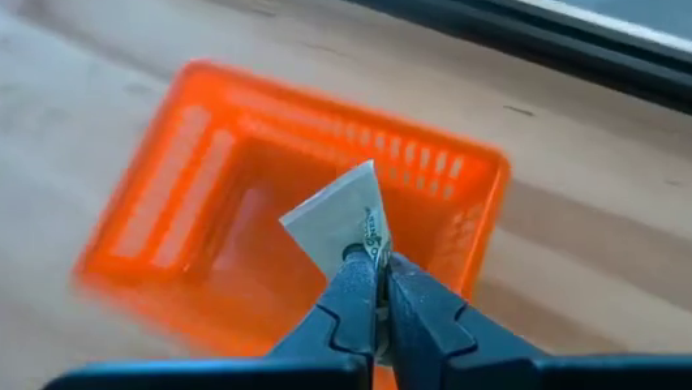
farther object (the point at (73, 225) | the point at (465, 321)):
point at (73, 225)
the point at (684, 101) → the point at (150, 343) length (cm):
30
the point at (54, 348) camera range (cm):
22
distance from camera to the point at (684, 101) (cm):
21
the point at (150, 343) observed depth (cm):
22
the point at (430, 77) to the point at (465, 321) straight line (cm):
19
